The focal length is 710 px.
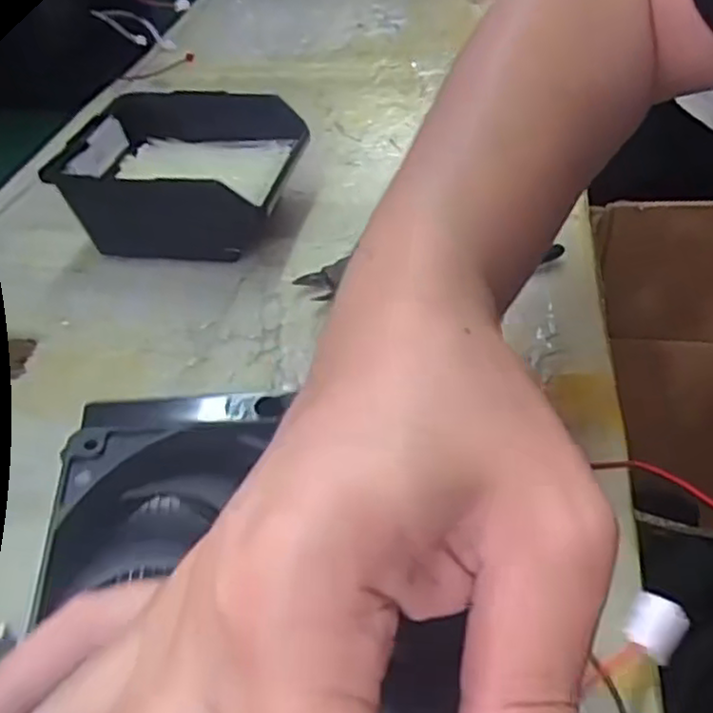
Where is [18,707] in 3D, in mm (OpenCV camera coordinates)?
(-67, 70, 142)

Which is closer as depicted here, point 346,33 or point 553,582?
point 553,582

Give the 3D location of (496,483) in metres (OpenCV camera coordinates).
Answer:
(0.025, 0.023, 0.129)

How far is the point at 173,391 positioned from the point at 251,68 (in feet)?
1.393

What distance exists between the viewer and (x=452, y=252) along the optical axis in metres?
0.174

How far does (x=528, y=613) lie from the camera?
0.125m

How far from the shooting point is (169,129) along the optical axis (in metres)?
0.487

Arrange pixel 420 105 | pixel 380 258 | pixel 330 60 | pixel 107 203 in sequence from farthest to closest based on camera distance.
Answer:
1. pixel 330 60
2. pixel 420 105
3. pixel 107 203
4. pixel 380 258

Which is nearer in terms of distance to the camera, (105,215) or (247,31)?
(105,215)

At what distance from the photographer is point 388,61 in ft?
2.161

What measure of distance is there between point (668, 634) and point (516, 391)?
86mm

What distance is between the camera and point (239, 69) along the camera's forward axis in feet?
2.211

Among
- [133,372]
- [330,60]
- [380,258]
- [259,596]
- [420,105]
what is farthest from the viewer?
[330,60]

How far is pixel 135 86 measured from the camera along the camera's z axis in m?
0.664

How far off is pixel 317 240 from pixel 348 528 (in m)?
0.355

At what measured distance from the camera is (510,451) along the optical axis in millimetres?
132

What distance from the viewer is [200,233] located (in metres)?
0.424

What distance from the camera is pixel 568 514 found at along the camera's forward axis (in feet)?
0.419

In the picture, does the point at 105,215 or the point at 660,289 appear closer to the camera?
the point at 105,215

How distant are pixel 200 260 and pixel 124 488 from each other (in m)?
0.258

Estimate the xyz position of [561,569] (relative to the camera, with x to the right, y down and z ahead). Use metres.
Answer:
(0.036, 0.037, 0.125)

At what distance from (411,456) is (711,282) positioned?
2.491 ft

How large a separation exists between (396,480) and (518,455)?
0.025 metres
